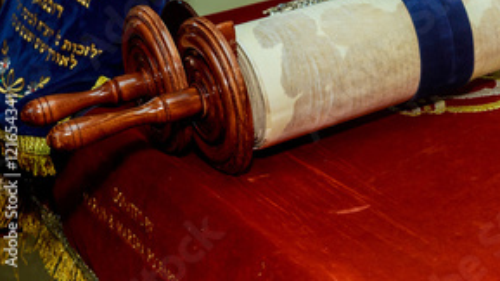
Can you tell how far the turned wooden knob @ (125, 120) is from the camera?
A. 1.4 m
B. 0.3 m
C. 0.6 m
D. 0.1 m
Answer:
A
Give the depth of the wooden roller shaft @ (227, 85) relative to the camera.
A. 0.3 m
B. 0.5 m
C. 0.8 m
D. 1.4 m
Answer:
D
